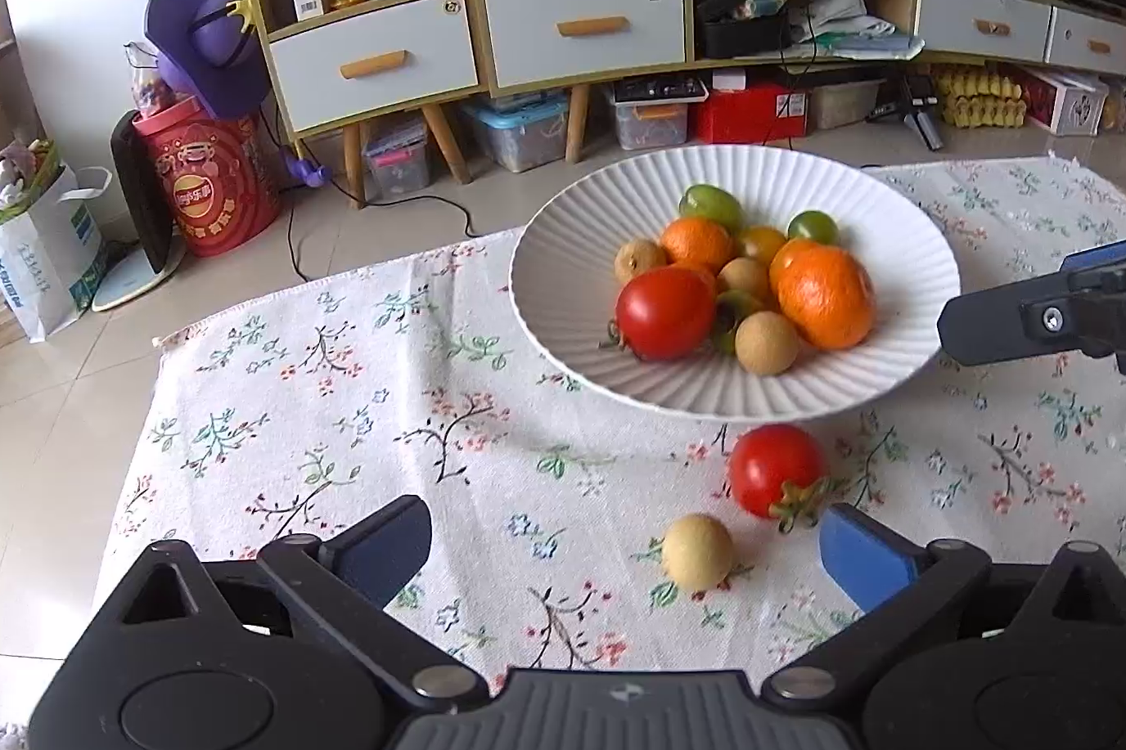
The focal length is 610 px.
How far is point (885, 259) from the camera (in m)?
0.282
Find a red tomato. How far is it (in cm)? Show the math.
Pixel: (665, 312)
Endpoints: (614, 312), (716, 312)
Apparent size = 716 - 614 = 102 px
Actual size ≈ 4.0 cm
Distance from the camera = focal length × actual size / apparent size = 610 × 4.0 / 102 = 23.9 cm
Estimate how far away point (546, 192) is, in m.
1.110
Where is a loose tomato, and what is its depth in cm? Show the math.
Pixel: (776, 469)
Endpoints: (759, 515), (801, 430)
Apparent size = √((801 - 759)² + (515 - 430)²) = 95 px
Actual size ≈ 3.3 cm
Distance from the camera = focal length × actual size / apparent size = 610 × 3.3 / 95 = 21.2 cm
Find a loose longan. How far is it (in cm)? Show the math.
Pixel: (698, 551)
Endpoints: (669, 524), (725, 580)
Apparent size = √((725 - 669)² + (580 - 524)²) = 79 px
Actual size ≈ 2.7 cm
Distance from the camera = focal length × actual size / apparent size = 610 × 2.7 / 79 = 20.8 cm
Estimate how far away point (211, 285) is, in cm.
98.5
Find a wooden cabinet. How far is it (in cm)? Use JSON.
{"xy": [481, 26], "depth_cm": 92.4}
